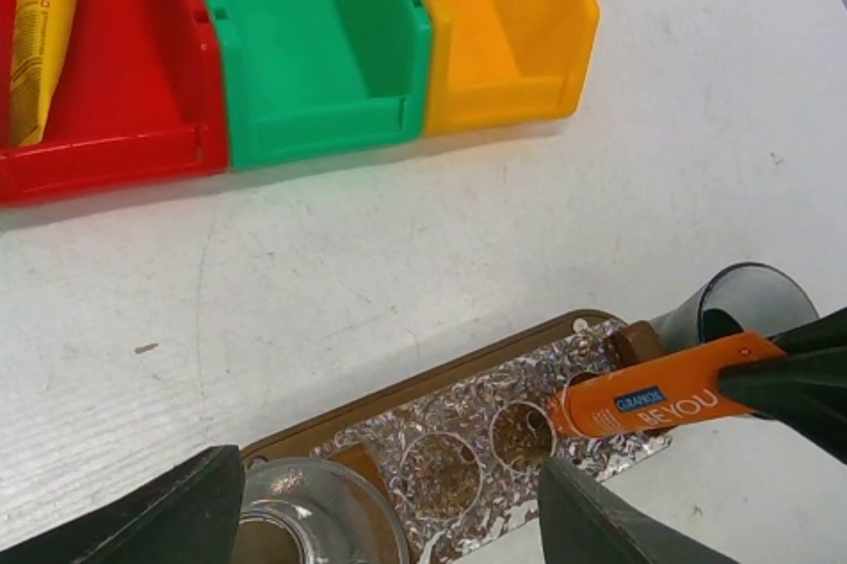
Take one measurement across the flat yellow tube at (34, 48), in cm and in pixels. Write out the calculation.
Real size ≈ 2.5 cm
Endpoints: (13, 46), (66, 51)
Size in the image = √((66 - 13)² + (51 - 46)²) = 53 px
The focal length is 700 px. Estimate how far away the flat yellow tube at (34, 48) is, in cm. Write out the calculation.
Depth = focal length · real size / size in the image = 700 · 2.5 / 53 = 33.0 cm
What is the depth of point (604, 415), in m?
0.33
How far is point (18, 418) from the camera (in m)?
0.35
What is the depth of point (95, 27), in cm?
39.4
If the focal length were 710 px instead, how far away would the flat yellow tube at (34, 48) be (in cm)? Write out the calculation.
Depth = focal length · real size / size in the image = 710 · 2.5 / 53 = 33.5 cm
